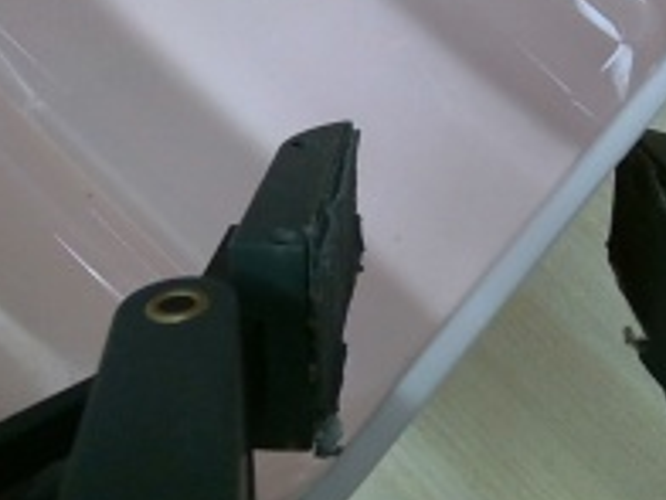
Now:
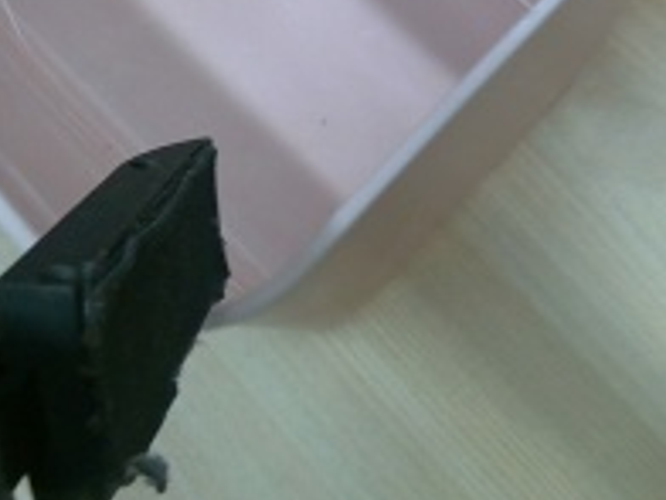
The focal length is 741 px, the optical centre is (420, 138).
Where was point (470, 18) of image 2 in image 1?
[521, 22]
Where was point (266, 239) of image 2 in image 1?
hidden
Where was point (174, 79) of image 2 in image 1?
[169, 110]
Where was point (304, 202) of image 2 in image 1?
hidden
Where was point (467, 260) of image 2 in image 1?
[533, 318]
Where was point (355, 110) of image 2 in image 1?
[388, 139]
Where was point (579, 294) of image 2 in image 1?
out of view
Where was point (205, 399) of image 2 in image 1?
out of view
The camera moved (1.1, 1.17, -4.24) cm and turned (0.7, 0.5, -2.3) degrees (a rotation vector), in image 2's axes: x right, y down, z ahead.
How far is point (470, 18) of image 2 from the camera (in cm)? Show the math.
Same point in image 1: (521, 22)
Lens distortion: small
With the camera's turn undone = (521, 22) rotated by (-0.7, -0.5, 2.3) degrees = (519, 35)
Shift in x = 519 − 470 = 49 px
Pixels from centre = 519 − 420 = 99 px
Depth = (focal length × move right − pixels from centre × move ahead) / shift = (741 × 1.1 − 99 × (-4.24)) / 49 = (815.1 − (-419.76)) / 49 = 1234.86 / 49 = 25.2 cm
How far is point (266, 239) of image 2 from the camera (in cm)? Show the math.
Same point in image 1: hidden, so can't triangulate
Estimated depth ≈ 23.4 cm
